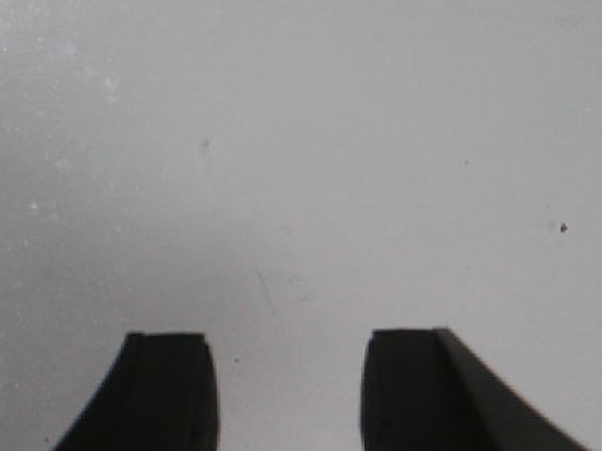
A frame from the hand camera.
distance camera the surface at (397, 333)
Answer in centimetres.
11 cm.
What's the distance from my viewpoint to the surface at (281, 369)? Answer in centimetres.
The surface at (281, 369) sits about 26 cm away.
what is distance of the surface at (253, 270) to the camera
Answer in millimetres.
Close to 269 mm.
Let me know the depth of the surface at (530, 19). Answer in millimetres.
Close to 328 mm.
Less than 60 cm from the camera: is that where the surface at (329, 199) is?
yes
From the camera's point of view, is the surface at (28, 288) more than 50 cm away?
no
